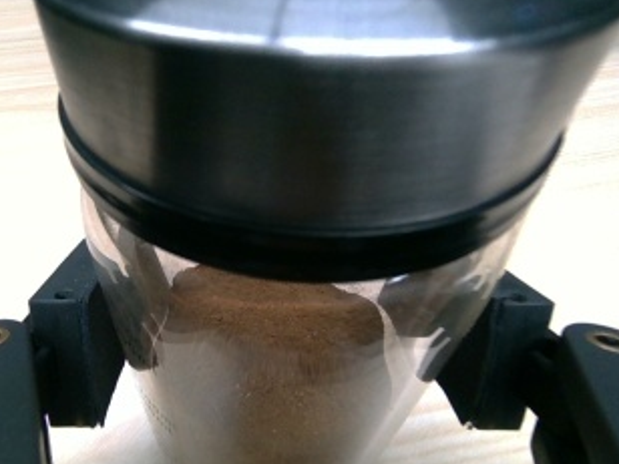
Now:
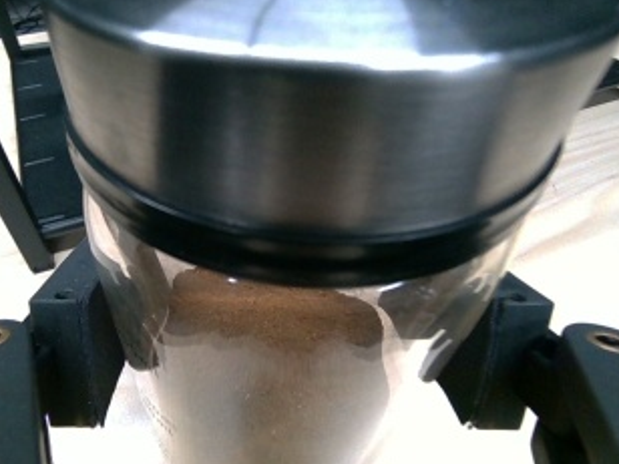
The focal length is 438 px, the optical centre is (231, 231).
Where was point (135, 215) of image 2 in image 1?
on the gripper
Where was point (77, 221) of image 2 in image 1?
hidden
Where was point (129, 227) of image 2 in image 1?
on the gripper
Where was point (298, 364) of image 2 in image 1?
moved
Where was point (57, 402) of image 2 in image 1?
on the gripper
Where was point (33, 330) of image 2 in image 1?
on the gripper
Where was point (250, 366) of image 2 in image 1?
moved
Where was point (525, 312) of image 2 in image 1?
on the gripper
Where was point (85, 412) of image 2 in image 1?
on the gripper
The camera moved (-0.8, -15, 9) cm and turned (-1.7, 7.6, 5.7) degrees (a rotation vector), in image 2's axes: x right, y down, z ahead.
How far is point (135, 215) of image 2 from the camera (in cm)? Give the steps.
Same point in image 1: it moves with the camera, so can't triangulate
Estimated depth: about 5.1 cm
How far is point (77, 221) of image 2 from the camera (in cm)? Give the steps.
Same point in image 1: hidden, so can't triangulate
Estimated depth: about 22.5 cm
